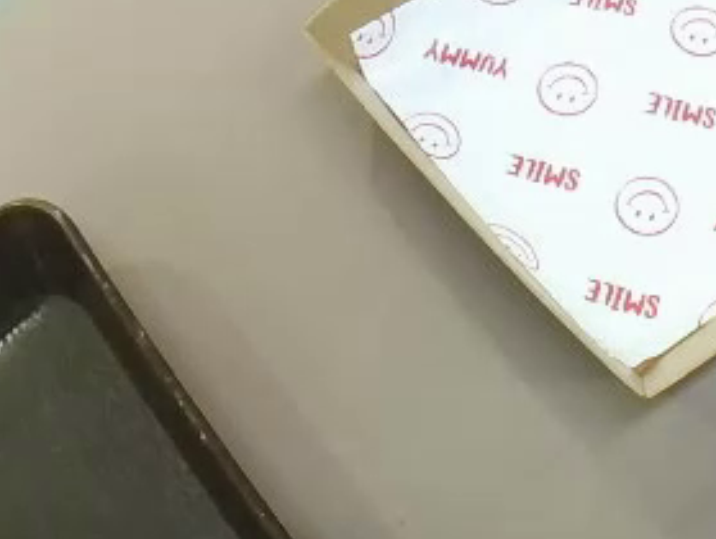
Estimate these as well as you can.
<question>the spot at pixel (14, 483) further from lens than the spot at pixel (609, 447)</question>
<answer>yes</answer>
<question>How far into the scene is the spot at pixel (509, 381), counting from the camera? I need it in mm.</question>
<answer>~246 mm</answer>
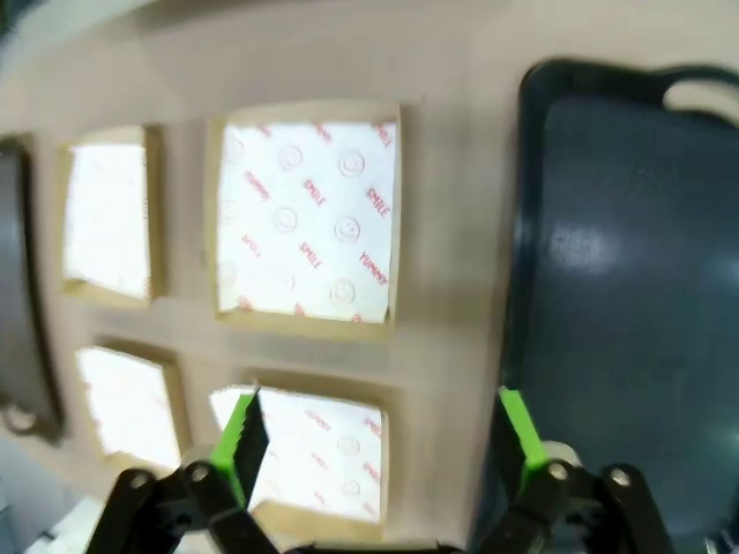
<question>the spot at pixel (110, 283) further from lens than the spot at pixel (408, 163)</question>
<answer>yes</answer>
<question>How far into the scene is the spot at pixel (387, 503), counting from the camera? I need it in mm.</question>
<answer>~322 mm</answer>
